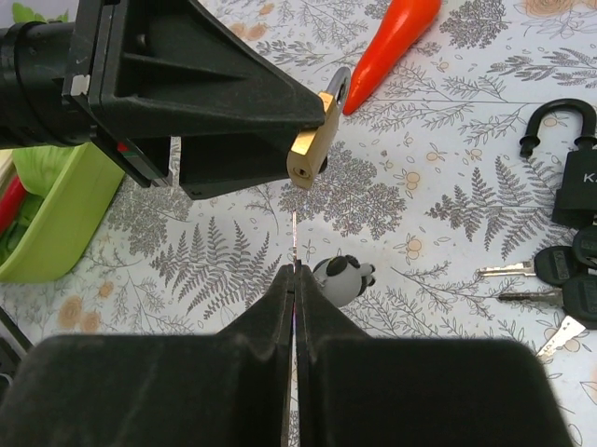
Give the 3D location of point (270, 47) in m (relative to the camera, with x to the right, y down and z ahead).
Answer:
(-0.035, -0.222, 0.448)

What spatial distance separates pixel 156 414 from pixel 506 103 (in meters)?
0.344

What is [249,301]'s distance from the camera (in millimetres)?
327

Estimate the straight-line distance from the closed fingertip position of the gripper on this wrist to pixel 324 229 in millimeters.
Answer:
176

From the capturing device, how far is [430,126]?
12.52 inches

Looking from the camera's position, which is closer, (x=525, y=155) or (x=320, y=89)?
(x=525, y=155)

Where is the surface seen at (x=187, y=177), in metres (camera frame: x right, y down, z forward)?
(-0.058, -0.026, 0.190)

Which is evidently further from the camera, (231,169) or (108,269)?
(108,269)

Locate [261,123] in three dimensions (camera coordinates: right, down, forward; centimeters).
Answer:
(-1.5, -4.1, 14.5)

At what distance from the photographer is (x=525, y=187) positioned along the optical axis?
0.267 m

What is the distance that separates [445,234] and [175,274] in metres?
0.259

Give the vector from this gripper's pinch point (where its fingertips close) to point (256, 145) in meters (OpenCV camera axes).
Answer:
(-0.021, -0.062, 0.041)

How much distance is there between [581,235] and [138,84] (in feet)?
0.854

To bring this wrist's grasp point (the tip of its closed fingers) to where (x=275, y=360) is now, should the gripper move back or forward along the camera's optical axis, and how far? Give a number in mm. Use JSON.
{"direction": "back", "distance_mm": 105}

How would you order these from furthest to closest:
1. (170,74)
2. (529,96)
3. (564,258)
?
1. (529,96)
2. (564,258)
3. (170,74)

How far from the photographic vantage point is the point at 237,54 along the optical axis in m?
0.154

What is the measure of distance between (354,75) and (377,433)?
1.174ft

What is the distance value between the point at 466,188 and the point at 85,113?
258mm

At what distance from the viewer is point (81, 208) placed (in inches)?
16.37

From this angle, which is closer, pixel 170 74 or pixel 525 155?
pixel 170 74

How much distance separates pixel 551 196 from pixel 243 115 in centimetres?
23.2

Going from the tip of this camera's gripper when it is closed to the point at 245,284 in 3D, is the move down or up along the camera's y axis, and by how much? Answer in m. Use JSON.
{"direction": "down", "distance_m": 0.033}

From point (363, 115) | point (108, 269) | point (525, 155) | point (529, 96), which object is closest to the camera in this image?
point (525, 155)

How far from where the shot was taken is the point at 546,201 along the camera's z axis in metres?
0.258

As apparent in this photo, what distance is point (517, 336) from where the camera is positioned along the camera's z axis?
0.773ft

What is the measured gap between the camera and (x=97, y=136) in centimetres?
14.8

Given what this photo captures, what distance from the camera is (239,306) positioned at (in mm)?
329
